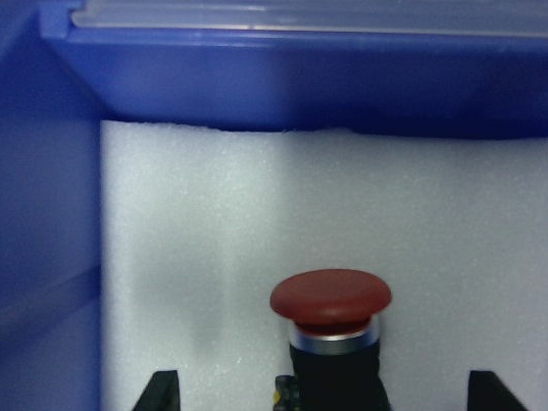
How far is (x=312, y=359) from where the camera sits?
0.144 meters

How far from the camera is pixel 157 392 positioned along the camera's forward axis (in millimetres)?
131

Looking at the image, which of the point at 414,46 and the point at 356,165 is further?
the point at 356,165

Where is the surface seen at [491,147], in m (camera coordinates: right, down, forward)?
(0.076, -0.020, 0.163)

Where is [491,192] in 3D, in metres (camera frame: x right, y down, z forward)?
(0.077, -0.005, 0.165)

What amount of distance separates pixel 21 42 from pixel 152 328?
0.339ft

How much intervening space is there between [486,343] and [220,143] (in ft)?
0.396

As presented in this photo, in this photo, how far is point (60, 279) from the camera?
0.149 metres

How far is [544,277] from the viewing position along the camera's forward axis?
16.6 cm

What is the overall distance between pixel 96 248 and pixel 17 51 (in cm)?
7.3

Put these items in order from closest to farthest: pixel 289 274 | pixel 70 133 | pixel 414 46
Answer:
pixel 414 46 → pixel 70 133 → pixel 289 274

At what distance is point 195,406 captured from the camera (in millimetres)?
178

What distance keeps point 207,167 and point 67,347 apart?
0.075 m

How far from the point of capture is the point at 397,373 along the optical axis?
0.173 meters

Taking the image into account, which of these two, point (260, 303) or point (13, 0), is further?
point (260, 303)

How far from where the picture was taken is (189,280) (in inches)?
6.82

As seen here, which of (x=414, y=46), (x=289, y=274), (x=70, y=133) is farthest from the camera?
(x=289, y=274)

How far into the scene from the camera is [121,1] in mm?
133

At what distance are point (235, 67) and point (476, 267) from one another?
109 millimetres

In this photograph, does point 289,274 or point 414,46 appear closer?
point 414,46

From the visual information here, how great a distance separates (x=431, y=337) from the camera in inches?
6.74

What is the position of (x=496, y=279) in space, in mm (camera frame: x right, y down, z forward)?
(80, 27, 167)

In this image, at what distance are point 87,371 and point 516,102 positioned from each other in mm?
171
